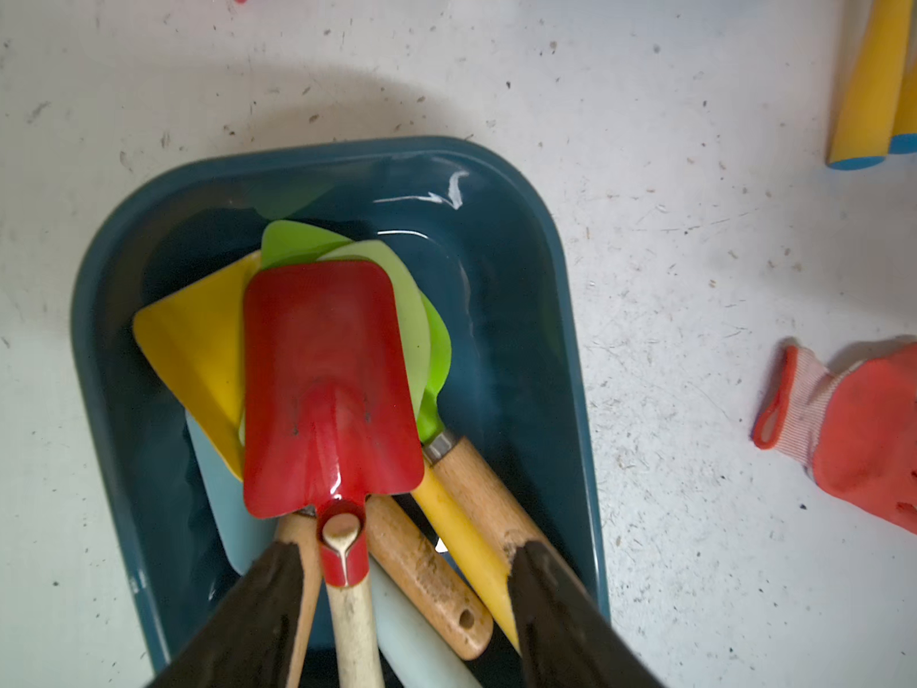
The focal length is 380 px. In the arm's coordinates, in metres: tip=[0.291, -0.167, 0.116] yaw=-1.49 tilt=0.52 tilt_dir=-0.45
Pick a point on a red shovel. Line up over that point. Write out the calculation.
Red shovel: at (330, 442)
Where the gripper would land: (369, 479)
Offset right in the picture: about -0.014 m
Offset up in the picture: about 0.013 m
Picture right, in the arm's axes = (cos(yaw), sin(yaw)) = (cos(-1.49), sin(-1.49)) = (0.081, -0.997)
Picture up, in the arm's axes = (-sin(yaw), cos(yaw)) = (0.997, 0.081)
Move = offset right * picture right + offset up * picture up = -0.014 * (0.081, -0.997) + 0.013 * (0.997, 0.081) = (0.012, 0.015) m
New position = tip + move = (0.291, -0.167) + (0.012, 0.015) = (0.303, -0.152) m
Distance to move = sqrt(0.012^2 + 0.015^2) = 0.019 m
Lined up to begin with (within 0.02 m)? 0.019 < 0.02, so yes
